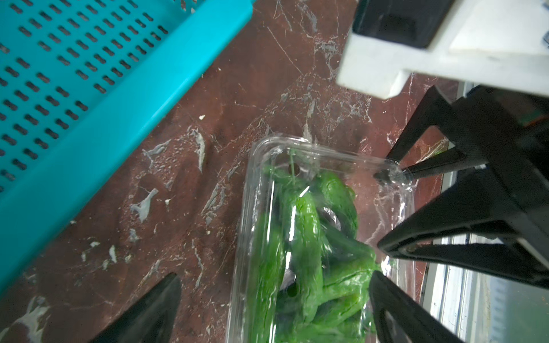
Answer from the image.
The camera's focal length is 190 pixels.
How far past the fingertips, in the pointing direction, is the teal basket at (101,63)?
11.6 centimetres
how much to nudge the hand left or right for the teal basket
left by 14.2 centimetres
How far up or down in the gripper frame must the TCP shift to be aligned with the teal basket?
up by 9.1 centimetres
